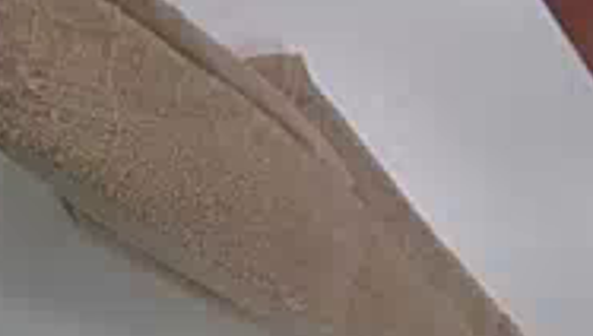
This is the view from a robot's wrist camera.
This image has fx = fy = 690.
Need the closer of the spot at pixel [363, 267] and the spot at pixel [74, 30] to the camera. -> spot at pixel [74, 30]
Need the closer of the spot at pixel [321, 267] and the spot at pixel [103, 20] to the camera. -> spot at pixel [103, 20]
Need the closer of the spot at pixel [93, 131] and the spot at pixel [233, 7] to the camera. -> spot at pixel [93, 131]
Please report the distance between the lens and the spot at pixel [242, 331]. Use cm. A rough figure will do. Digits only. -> 32
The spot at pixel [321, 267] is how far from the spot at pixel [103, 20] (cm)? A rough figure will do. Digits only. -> 16
